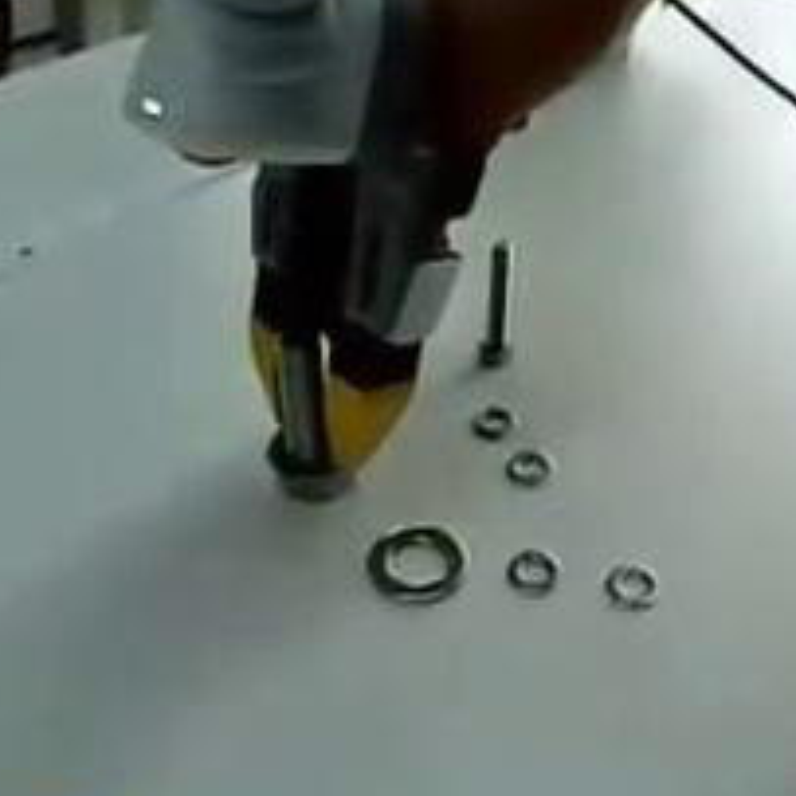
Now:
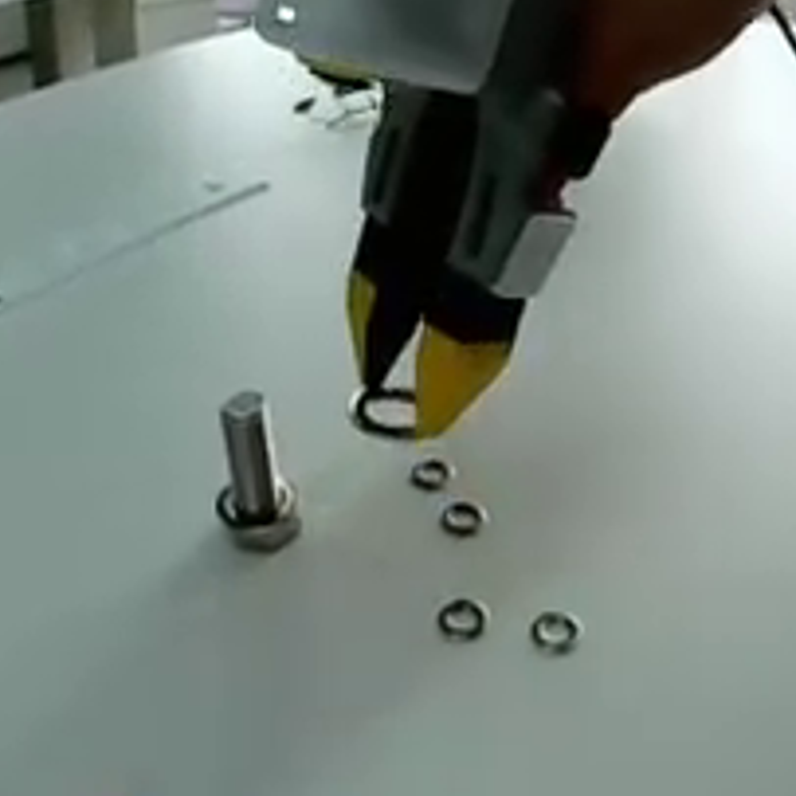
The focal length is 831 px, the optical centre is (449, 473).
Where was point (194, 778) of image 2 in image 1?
[211, 751]
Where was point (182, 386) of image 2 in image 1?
[201, 345]
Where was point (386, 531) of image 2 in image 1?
[442, 481]
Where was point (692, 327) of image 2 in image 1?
[743, 288]
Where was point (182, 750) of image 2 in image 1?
[203, 724]
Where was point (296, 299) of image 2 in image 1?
hidden
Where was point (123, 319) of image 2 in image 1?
[148, 275]
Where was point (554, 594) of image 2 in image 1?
[609, 558]
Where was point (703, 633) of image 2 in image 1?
[769, 601]
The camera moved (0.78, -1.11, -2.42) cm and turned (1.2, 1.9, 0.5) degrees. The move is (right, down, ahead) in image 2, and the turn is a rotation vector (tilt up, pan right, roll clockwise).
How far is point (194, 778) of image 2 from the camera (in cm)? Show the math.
Same point in image 1: (211, 751)
Lens distortion: too large to triangulate
Depth by eye ≈ 25.8 cm
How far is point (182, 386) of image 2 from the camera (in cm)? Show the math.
Same point in image 1: (201, 345)
Lens distortion: too large to triangulate
Depth by eye ≈ 43.0 cm
